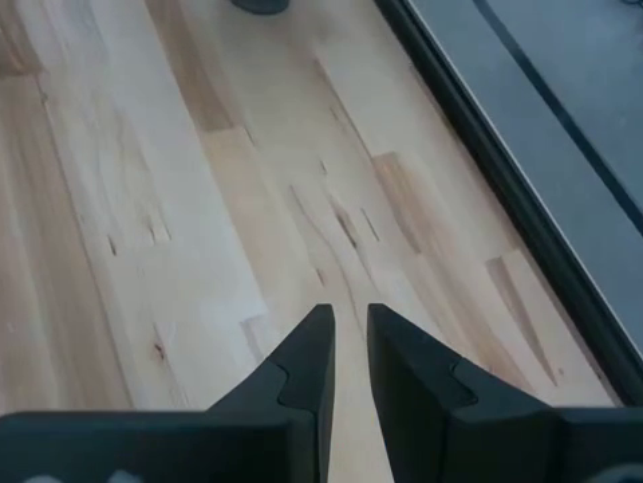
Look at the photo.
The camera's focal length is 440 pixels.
Is pixel (618,266) nearer the camera than pixel (456,163), or is it the reverse? The nearer one is pixel (456,163).
Is pixel (630,62) nearer the camera than pixel (144,42), or is it the reverse? The nearer one is pixel (144,42).
Is pixel (421,137) nearer the camera than pixel (157,396), or is it the reverse? The nearer one is pixel (157,396).
Tell me how far it is between pixel (618,266) and pixel (177,23). Roughly is fine. Looks like 1661 millimetres.
does the camera sit more than 200 millimetres from pixel (177,23)
Return a boolean. true
Could you work out the distance between pixel (144,42) and pixel (456,163)? Roughly is fine. Close to 287 millimetres.
